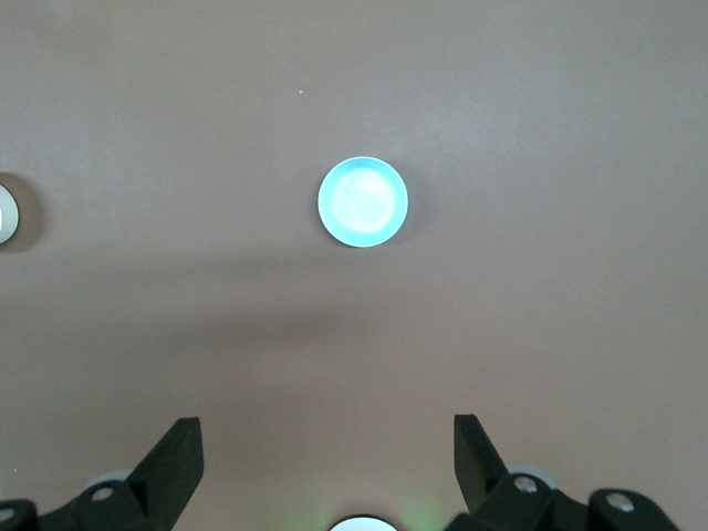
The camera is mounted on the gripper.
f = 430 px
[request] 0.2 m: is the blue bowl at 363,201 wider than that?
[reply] No.
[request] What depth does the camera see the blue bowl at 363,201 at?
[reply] It's roughly 60.9 cm from the lens.
